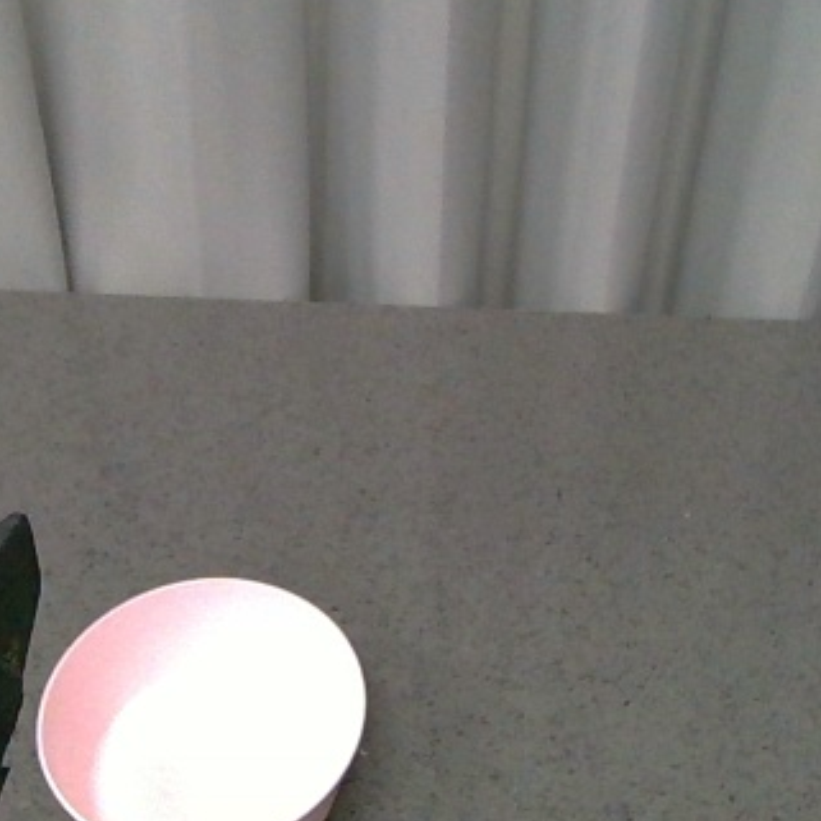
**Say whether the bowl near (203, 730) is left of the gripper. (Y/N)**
Y

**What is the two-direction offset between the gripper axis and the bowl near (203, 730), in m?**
0.070 m left / 0.289 m down

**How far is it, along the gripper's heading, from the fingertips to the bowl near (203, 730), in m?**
0.200 m

